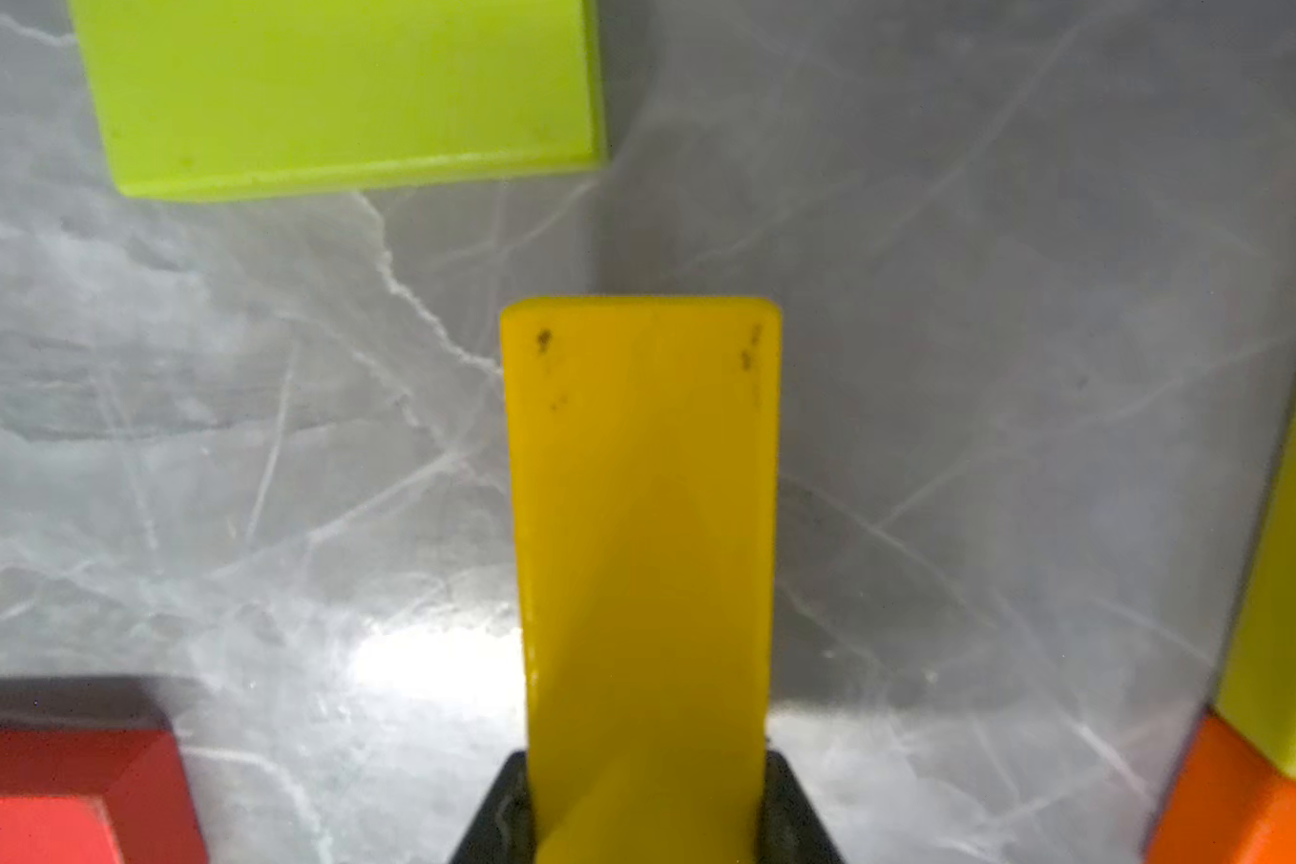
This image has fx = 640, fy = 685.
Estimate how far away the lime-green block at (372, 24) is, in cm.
7.6
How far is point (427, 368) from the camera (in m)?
0.097
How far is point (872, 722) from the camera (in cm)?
10.6
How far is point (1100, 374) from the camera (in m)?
0.092
